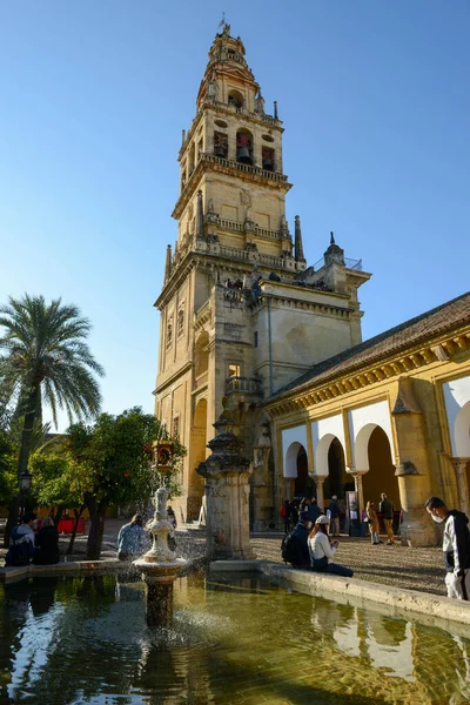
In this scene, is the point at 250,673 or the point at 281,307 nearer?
the point at 250,673

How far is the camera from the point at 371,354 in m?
16.2

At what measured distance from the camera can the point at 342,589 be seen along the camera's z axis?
6449 mm

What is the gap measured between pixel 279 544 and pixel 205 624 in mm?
10162

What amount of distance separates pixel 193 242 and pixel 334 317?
34.8ft

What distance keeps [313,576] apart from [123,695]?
415cm

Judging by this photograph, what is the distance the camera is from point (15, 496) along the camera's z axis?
16.4 metres

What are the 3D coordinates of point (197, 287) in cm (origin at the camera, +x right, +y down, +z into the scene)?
(-236, -416, 3033)

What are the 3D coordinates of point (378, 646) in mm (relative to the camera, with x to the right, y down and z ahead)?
(1337, 2735, 4414)

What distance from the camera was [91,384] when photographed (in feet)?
59.0

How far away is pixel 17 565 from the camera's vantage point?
30.1 ft

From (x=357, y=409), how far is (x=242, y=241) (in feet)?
64.8

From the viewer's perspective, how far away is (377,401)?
16.1 meters

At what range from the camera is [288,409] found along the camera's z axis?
21.4 m

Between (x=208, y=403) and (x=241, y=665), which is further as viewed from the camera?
(x=208, y=403)

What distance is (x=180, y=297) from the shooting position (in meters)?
33.3

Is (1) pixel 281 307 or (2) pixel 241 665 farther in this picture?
(1) pixel 281 307

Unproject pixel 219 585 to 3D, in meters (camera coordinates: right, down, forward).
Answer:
(-0.25, 3.75, 7.63)

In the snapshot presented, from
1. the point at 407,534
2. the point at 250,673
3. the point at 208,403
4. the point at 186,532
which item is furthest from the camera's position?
the point at 208,403

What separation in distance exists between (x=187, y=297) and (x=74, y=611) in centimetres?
2620

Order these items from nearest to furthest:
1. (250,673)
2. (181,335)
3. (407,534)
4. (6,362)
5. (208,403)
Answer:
1. (250,673)
2. (407,534)
3. (6,362)
4. (208,403)
5. (181,335)

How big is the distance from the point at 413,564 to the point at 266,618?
5.61 meters

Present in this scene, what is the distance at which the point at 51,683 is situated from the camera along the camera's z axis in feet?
12.2
